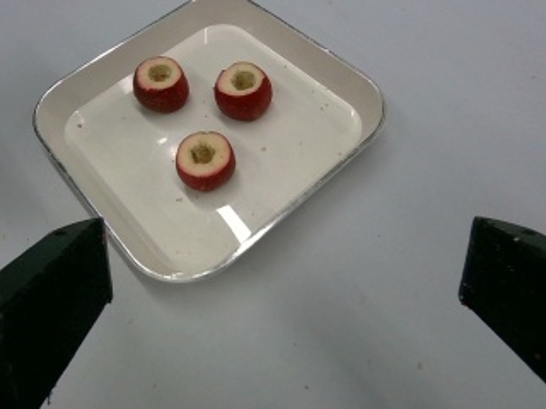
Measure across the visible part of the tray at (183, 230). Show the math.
True span ≈ 15.1 cm
Opposite edges: (96, 212), (308, 38)
Apparent span = √((308 − 96)² + (212 − 38)²) = 274 px
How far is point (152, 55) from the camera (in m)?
0.237
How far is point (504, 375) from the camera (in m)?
0.145
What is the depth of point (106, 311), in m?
0.169
